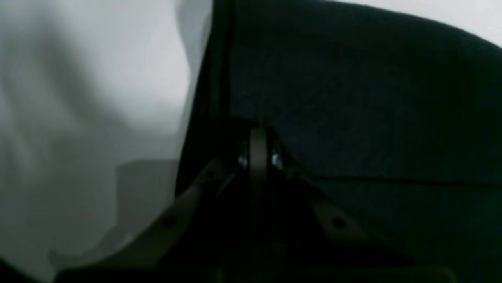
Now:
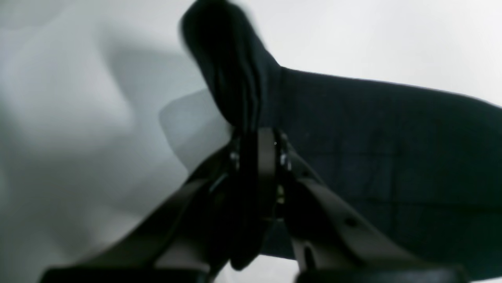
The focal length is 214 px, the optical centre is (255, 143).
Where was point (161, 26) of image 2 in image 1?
out of view
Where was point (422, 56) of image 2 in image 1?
out of view
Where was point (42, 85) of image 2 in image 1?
out of view
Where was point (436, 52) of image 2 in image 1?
out of view
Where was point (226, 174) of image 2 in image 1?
on the gripper
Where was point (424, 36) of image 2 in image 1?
out of view
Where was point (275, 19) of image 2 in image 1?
out of view
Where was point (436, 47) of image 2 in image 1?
out of view
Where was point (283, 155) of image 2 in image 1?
on the gripper
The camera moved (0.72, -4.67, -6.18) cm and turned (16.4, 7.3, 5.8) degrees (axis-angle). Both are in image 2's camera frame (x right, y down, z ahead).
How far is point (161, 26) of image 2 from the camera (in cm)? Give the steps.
Same point in image 1: out of view, so can't triangulate
Estimated depth ~ 21.8 cm
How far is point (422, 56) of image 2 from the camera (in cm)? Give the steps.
Same point in image 1: out of view, so can't triangulate
Estimated depth ~ 22.0 cm
